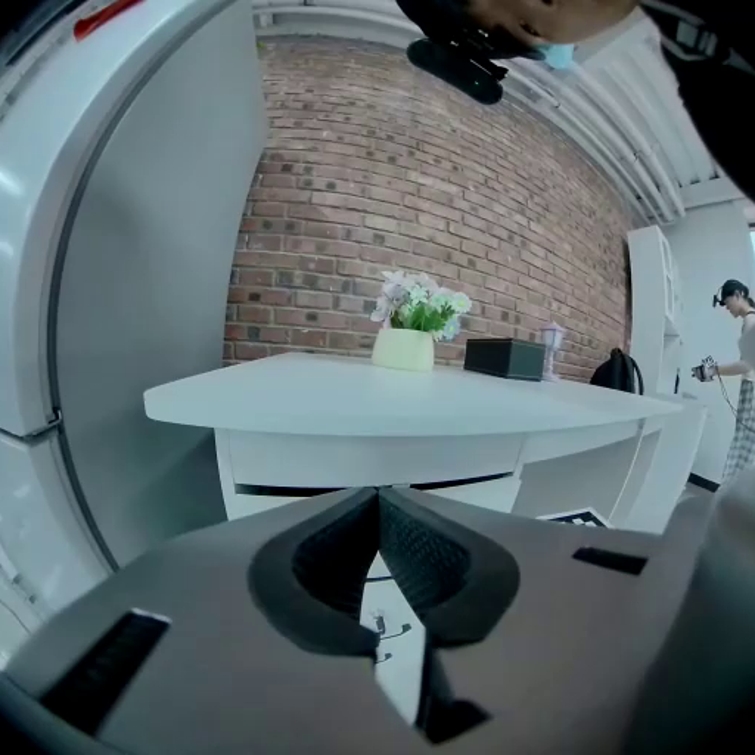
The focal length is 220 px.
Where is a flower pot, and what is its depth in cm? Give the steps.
Pixel: (400, 350)
Opposite edges: (374, 345), (433, 353)
Size in the image = √((433 - 374)² + (353 - 345)²) = 60 px
Physical size ≈ 11.5 cm
Depth = focal length · physical size / size in the image = 220 · 11.5 / 60 = 42.2 cm
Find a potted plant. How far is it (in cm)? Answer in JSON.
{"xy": [419, 313], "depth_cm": 39.3}
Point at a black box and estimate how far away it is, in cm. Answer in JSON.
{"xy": [505, 357], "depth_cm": 50.3}
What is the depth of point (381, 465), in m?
0.19
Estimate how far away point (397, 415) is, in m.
0.13
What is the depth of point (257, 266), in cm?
60.3
